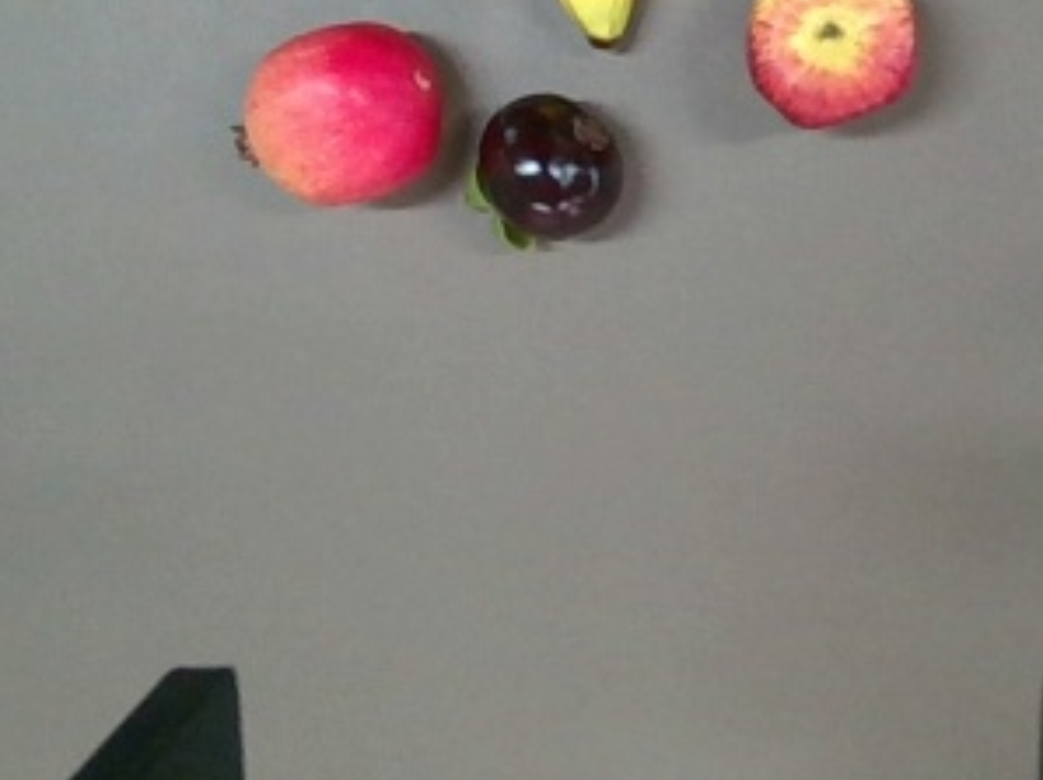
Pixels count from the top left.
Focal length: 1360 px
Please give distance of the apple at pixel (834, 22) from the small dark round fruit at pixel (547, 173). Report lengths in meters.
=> 0.128m
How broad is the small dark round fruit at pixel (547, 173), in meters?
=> 0.058m
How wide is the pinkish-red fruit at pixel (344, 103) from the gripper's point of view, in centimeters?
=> 7.8cm
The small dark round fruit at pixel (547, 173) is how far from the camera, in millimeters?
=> 541mm
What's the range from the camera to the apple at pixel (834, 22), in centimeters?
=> 51.6cm
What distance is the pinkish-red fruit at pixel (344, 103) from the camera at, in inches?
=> 20.9in
